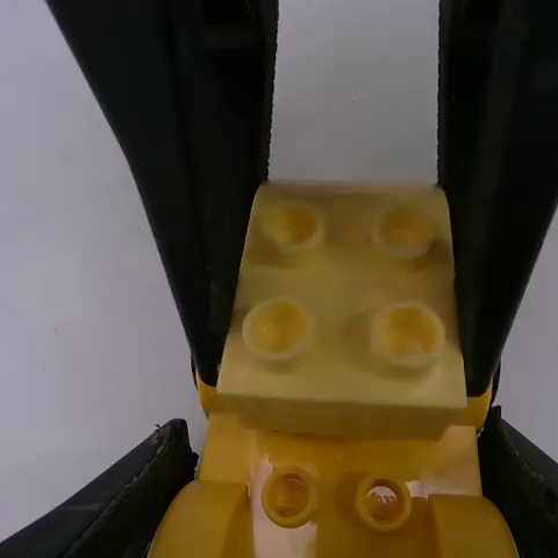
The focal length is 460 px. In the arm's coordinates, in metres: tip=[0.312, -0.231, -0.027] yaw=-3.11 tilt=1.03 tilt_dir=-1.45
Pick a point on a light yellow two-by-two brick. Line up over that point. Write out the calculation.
Light yellow two-by-two brick: pixel (342, 285)
Where the gripper would land: (327, 447)
Offset right in the image ≈ 0.008 m
Offset up in the image ≈ 0.015 m
Image right, in the arm's axes = (cos(yaw), sin(yaw)) = (cos(-3.11), sin(-3.11)) = (-1.000, -0.032)
Image up, in the arm's axes = (-sin(yaw), cos(yaw)) = (0.032, -1.000)
Move = offset right × image right + offset up × image up = 0.008 × (-1.000, -0.032) + 0.015 × (0.032, -1.000) = (-0.008, -0.015) m
New position = tip + move = (0.312, -0.231) + (-0.008, -0.015) = (0.304, -0.246) m
Length of the move = √((-0.008)² + (-0.015)²) = 0.017 m
Lined up before moving (within 0.02 m)? 0.017 < 0.02, so yes
